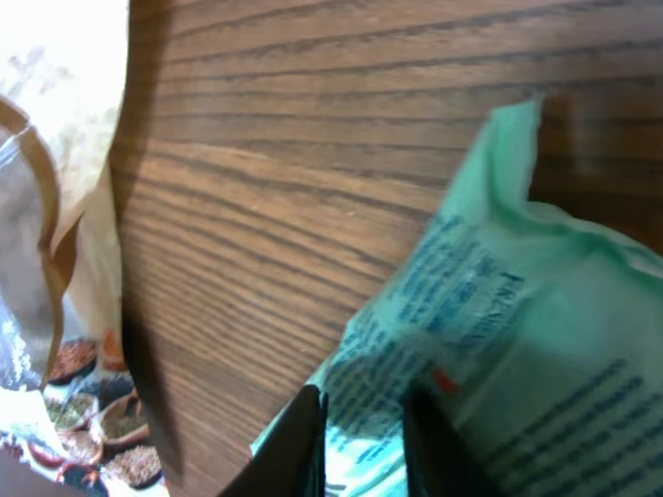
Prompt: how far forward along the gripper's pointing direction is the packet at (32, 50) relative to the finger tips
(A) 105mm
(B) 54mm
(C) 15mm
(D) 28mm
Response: (B) 54mm

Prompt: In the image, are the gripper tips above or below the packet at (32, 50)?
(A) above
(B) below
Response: (B) below

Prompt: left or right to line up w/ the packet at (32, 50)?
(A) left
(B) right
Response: (A) left

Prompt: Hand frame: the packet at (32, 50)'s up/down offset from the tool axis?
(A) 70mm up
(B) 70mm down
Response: (A) 70mm up

